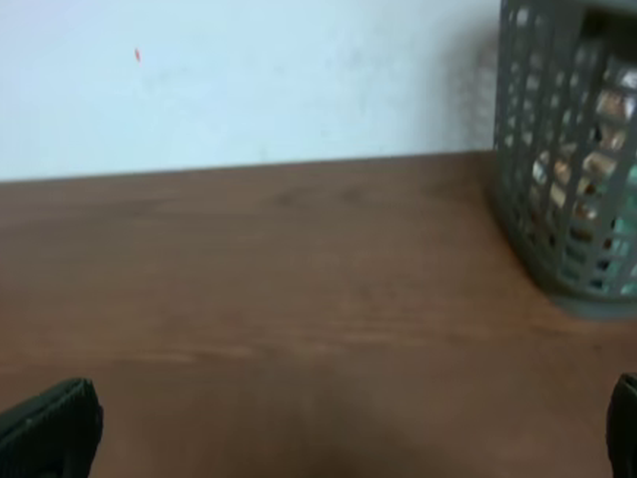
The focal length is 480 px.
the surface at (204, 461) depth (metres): 0.35
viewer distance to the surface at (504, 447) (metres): 0.34
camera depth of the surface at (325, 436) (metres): 0.36
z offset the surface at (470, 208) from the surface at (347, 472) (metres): 0.25
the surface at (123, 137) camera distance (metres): 0.67
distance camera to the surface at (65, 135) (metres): 0.67
